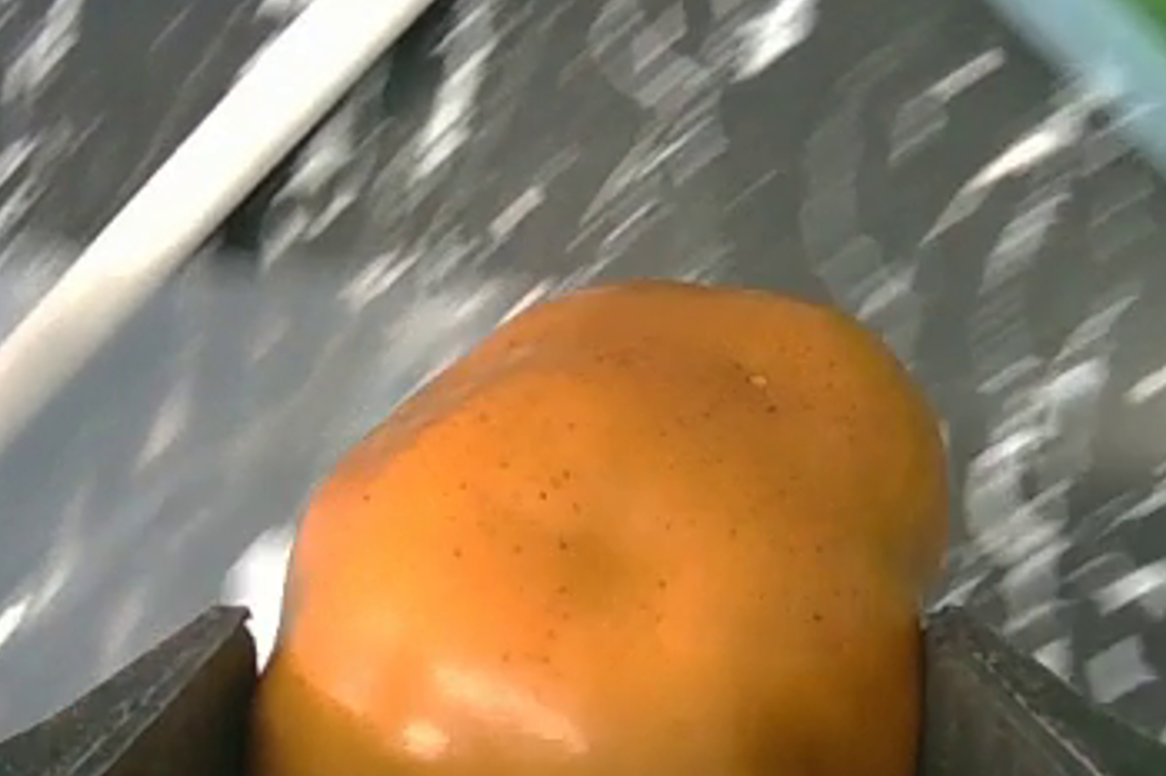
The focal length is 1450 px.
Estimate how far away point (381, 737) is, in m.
0.12
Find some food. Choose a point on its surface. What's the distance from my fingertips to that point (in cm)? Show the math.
Where the fingertips would meet: pixel (587, 636), depth ≈ 14.9 cm
Food: pixel (587, 687), depth ≈ 11.5 cm
Forward = object depth − fingertip depth = 11.5 − 14.9 = -3.4 cm
Right of the fingertips ≈ 0.0 cm
Down from the fingertips ≈ 0.0 cm
Total distance = √(forward² + right² + down²) = √((-3.4)² + 0.0² + 0.0²) = 3.4 cm
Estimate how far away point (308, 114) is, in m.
0.45
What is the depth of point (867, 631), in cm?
12.9
